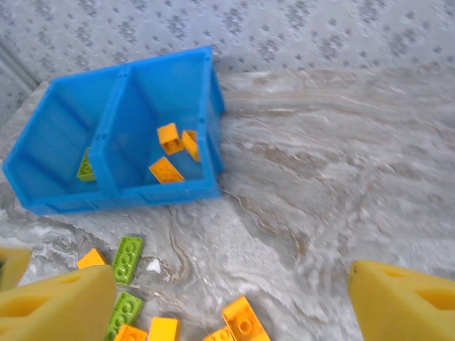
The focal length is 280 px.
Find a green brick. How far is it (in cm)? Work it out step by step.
Location: (130, 250)
Endpoints: (119, 283), (133, 237)
Apparent span = sqrt((133 - 119)^2 + (283 - 237)^2) = 48 px
Physical span: about 6.3 cm
Depth = focal length * physical span / apparent span = 280 * 6.3 / 48 = 36.8 cm
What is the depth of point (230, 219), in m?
0.39
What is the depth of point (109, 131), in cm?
38.7
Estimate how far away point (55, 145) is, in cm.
47.3
